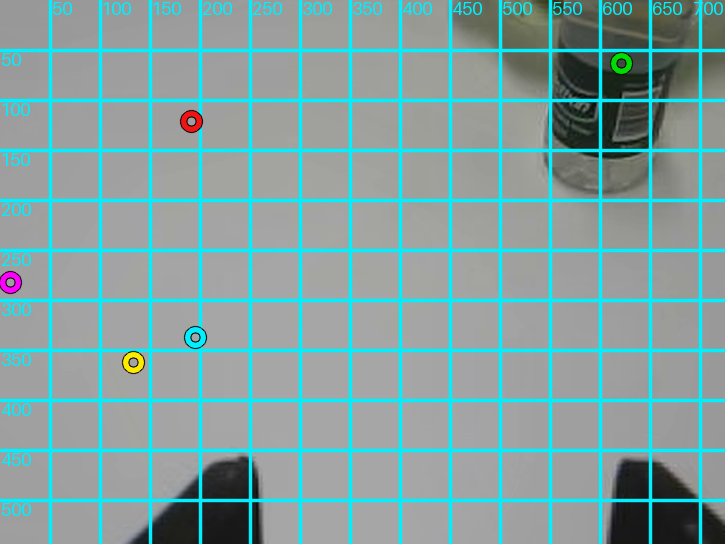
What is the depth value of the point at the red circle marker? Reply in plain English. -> Somewhere near 21.1 inches.
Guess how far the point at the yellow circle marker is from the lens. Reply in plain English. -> Looks like 16.8 inches.
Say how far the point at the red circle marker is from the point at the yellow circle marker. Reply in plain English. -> Close to 6.5 inches.
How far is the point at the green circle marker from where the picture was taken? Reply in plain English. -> It's roughly 17.0 inches from the lens.
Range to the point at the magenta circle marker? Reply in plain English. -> I'd estimate 18.1 inches.
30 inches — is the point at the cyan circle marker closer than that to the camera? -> yes
